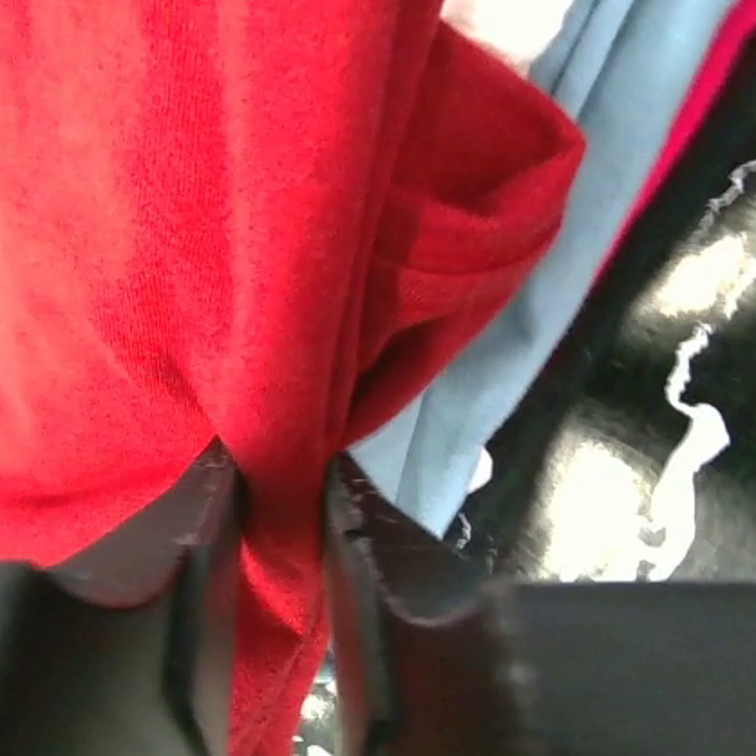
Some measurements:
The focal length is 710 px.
Input: What's the left-right separation from the fingertips to the red cloth at x=169, y=190? I need it in m.
Output: 0.021 left
Input: How far must I push the gripper forward so the fingertips line up with the red cloth at x=169, y=190? I need it in m. Just the number.
Output: 0.027
